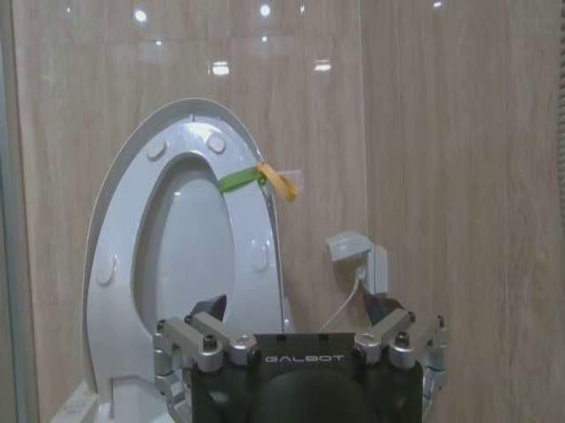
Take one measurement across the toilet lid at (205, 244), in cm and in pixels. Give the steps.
True size ≈ 37.9 cm
Edge pixels: (85, 256), (277, 238)
Size in the image = sqrt((277 - 85)^2 + (256 - 238)^2) = 193 px
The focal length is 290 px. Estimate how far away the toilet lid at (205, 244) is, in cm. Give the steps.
Distance = focal length * true size / size in the image = 290 * 37.9 / 193 = 56.9 cm
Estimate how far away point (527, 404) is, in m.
0.363
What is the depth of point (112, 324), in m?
0.538
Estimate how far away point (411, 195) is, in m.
0.642
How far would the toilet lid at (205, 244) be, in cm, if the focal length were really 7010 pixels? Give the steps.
Distance = focal length * true size / size in the image = 7010 * 37.9 / 193 = 1376.6 cm
